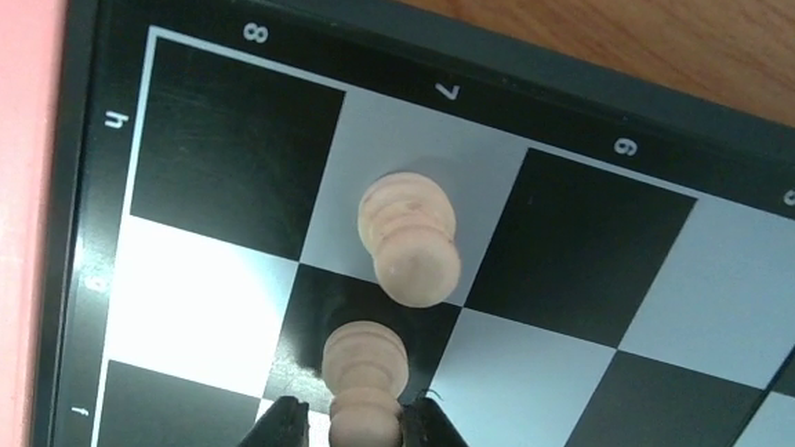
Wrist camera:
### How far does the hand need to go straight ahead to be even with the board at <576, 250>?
0.015 metres

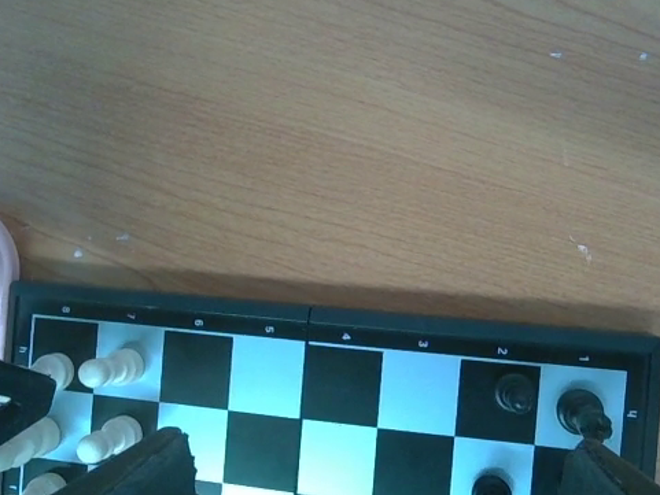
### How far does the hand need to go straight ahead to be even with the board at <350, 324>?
0.121 metres

